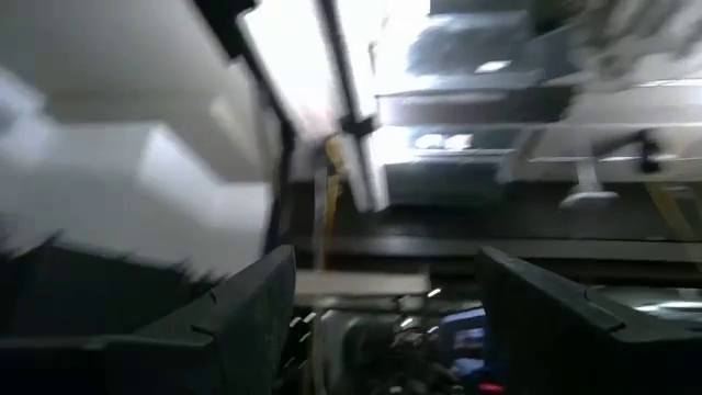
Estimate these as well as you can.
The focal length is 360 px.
### Range to the spot at [248, 20]?
A: 0.60m B: 0.40m
A: 0.60m

### Give the depth of the spot at [553, 252] relative to the camera.
A: 5.48m B: 9.16m C: 3.27m
C: 3.27m

### Is the gap between the camera and the spot at [508, 88] smaller than 0.9m?
A: No B: Yes
A: No

### Is the spot at [546, 218] out past 2m from the camera?
A: No B: Yes
B: Yes

### What's the range from the camera to the spot at [135, 74]?
A: 2.31m B: 5.72m C: 3.63m
A: 2.31m

### Work out how far the spot at [474, 170] is from the camera's viewpoint.
A: 3.18m B: 6.48m C: 1.56m D: 0.77m
A: 3.18m

